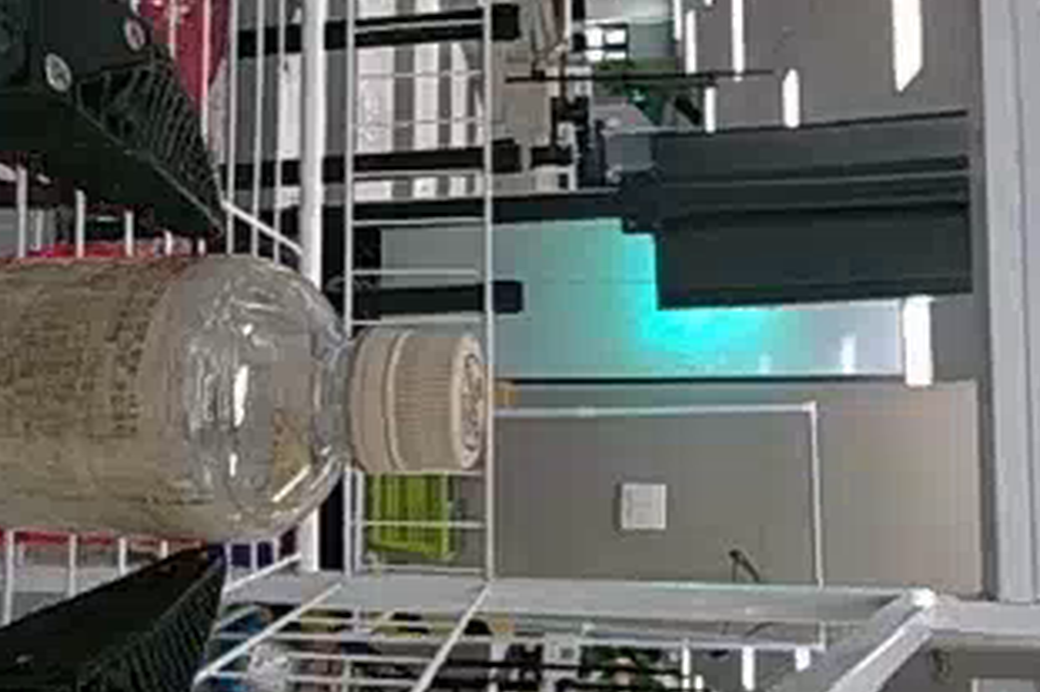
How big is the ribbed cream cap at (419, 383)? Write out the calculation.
Physical size: about 2.9 cm
Edge pixels: (419, 332), (419, 473)
Size in the image = 473 - 332 = 141 px
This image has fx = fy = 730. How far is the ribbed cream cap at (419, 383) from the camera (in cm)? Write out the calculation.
Distance from the camera = focal length * physical size / size in the image = 730 * 2.9 / 141 = 15.0 cm
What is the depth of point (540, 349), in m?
2.136
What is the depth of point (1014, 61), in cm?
34.9
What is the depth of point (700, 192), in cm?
126.8
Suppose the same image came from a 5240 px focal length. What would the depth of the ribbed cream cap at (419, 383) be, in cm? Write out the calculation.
Distance from the camera = focal length * physical size / size in the image = 5240 * 2.9 / 141 = 107.8 cm
